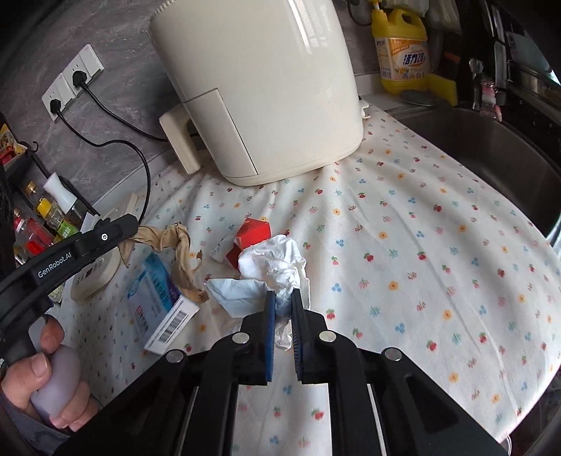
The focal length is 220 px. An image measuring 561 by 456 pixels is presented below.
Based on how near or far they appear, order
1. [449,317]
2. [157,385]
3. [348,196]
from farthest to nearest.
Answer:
[348,196], [449,317], [157,385]

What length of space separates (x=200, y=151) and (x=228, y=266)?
9.35 inches

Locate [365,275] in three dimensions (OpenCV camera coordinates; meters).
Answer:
(0.066, 0.027, 0.156)

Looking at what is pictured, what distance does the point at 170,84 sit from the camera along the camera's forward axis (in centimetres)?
29.7

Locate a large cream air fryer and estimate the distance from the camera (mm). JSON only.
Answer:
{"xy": [266, 87], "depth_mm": 161}

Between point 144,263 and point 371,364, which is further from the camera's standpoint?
point 144,263

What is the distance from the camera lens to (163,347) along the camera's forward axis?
154 mm

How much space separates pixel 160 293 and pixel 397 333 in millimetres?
193

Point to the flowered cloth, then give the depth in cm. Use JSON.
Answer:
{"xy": [420, 245], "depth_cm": 15.3}

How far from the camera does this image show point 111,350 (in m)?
0.183

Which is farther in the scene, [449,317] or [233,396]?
[449,317]

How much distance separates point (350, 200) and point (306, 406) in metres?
0.186

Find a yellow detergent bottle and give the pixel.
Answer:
(403, 48)

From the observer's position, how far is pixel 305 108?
18.3 centimetres

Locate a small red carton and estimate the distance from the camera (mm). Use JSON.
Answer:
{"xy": [251, 235], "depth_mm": 177}

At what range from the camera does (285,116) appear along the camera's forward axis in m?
0.187

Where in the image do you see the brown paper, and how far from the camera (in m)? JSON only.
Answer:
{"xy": [183, 261], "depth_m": 0.171}

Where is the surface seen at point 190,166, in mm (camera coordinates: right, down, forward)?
(-141, -116, 303)

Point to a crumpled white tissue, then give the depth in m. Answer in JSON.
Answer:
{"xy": [276, 259], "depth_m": 0.136}

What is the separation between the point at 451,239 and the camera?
14.3cm

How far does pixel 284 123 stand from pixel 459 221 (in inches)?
7.57

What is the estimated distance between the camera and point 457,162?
186 mm

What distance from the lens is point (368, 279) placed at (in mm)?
154
